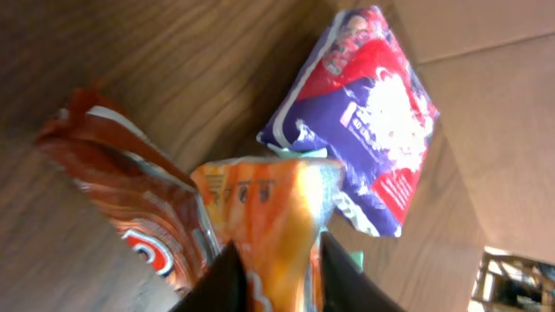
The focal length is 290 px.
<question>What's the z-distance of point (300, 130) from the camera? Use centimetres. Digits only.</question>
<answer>16.1</answer>
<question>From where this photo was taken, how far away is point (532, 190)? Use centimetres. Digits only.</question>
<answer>38.8</answer>
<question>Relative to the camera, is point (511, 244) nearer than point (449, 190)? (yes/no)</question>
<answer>no</answer>
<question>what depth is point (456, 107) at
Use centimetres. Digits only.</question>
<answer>35.9</answer>
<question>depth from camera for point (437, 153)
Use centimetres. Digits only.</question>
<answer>37.9</answer>
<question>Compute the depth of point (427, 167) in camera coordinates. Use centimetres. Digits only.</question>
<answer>36.3</answer>
